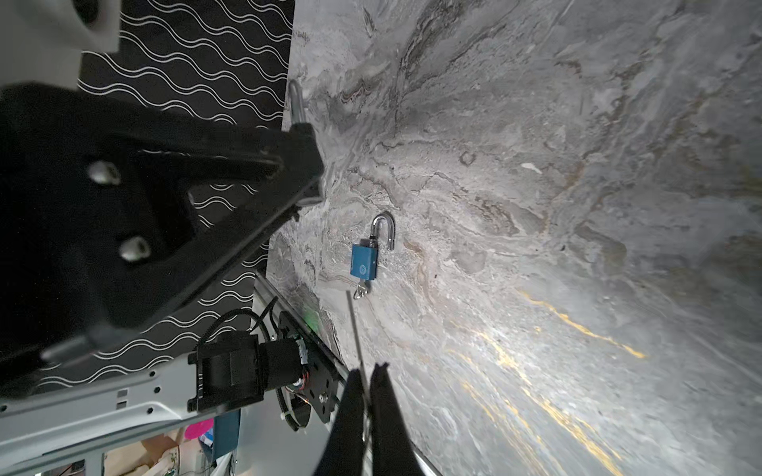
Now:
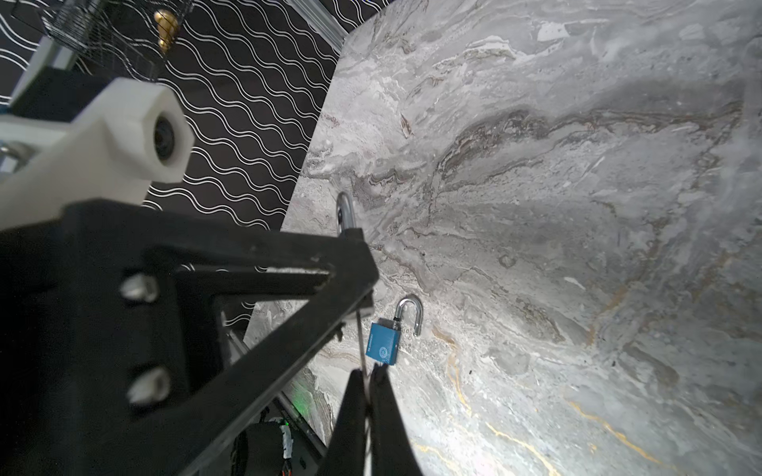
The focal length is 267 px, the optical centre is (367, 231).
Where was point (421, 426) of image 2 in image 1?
[398, 328]
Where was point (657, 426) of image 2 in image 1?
[597, 302]
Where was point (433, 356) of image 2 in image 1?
[405, 267]
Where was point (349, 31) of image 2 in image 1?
out of view
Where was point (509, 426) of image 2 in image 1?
[467, 319]
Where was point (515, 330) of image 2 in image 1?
[474, 229]
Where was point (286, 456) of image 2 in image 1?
[303, 362]
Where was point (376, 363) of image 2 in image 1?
[361, 280]
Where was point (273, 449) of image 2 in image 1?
[292, 358]
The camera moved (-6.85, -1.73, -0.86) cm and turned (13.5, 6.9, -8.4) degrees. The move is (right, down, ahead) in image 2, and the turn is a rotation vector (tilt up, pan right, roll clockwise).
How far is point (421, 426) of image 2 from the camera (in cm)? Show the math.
Match in image 1: (398, 328)
Lens distortion: small, but non-square pixels can throw off triangulation
Depth by eye ≈ 25.1 cm
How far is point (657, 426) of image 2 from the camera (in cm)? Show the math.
Match in image 1: (597, 302)
Lens distortion: small, but non-square pixels can throw off triangulation
Depth by eye ≈ 15.8 cm
